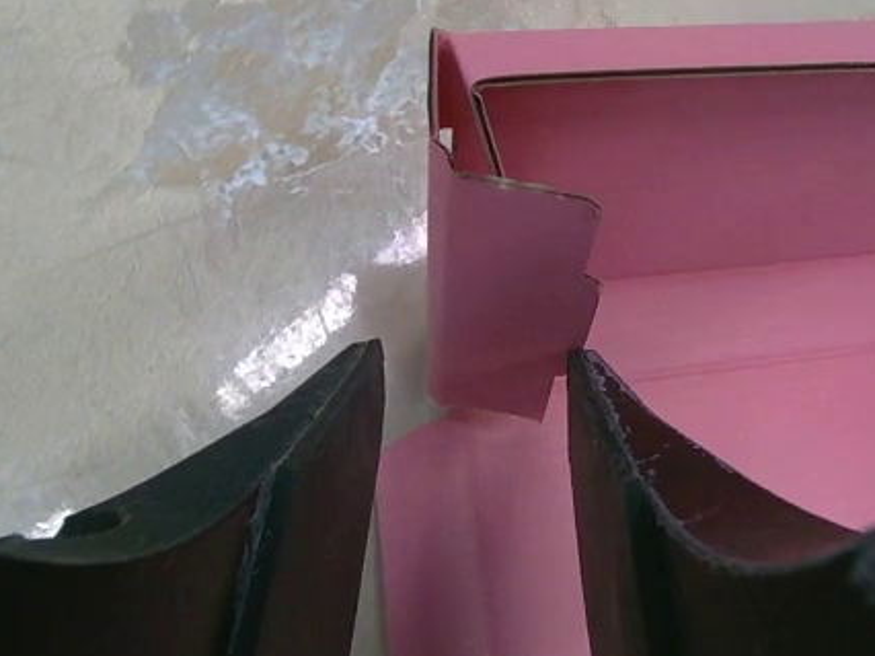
Would the tool's pointing direction hit within 3 centimeters of the paper box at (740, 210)?
A. No
B. Yes
A

Tell me the along-axis distance from the gripper's tips to the paper box.
A. 0.8 centimeters
B. 0.4 centimeters
C. 1.7 centimeters
D. 3.6 centimeters
D

